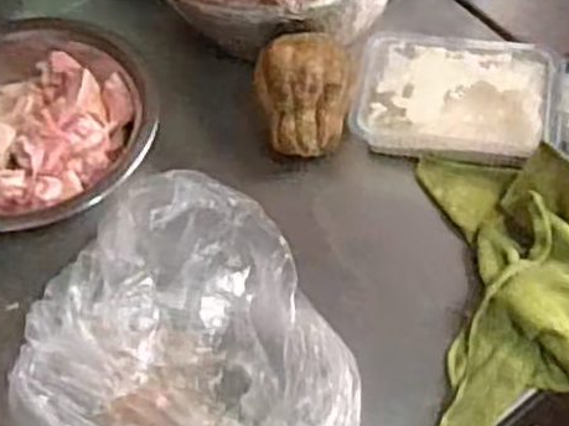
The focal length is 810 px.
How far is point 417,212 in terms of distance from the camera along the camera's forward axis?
773 millimetres

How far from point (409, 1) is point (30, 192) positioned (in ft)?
1.535

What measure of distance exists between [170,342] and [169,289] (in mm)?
47

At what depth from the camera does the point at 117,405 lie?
688 mm

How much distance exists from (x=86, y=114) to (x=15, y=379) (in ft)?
0.858

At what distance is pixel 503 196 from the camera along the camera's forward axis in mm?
752

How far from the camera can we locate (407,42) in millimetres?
836

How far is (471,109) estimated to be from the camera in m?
0.781

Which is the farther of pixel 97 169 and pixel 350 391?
pixel 97 169

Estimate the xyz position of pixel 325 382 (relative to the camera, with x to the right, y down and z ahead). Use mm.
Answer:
(34, 139, 662)

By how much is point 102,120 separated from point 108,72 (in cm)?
5.3

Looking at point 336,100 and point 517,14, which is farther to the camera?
point 517,14

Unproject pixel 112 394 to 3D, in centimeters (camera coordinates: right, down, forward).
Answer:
(-14.4, 15.3, 69.1)

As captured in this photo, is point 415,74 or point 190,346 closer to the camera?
point 190,346

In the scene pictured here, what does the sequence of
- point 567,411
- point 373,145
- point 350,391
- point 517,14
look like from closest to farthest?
point 350,391
point 373,145
point 517,14
point 567,411

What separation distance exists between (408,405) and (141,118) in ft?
1.199

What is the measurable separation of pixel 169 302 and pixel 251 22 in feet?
0.900

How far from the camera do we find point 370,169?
80.8 cm

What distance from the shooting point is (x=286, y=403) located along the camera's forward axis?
0.651 metres

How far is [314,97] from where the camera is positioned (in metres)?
0.765

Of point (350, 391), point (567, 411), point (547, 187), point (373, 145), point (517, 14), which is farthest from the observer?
point (567, 411)

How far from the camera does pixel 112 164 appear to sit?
2.557 ft

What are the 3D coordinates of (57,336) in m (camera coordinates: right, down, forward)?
(-0.187, 0.103, 0.691)
